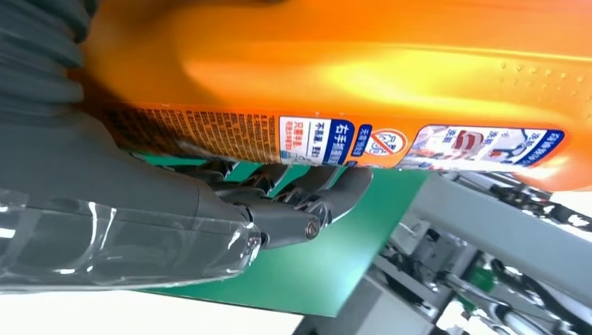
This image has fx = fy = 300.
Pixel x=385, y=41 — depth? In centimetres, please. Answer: approximately 8 cm
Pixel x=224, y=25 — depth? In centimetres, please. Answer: approximately 8 cm
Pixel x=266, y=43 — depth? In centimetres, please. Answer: approximately 8 cm
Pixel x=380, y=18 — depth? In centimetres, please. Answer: approximately 8 cm
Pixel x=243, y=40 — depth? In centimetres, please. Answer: approximately 8 cm
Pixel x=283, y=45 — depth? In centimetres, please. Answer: approximately 8 cm
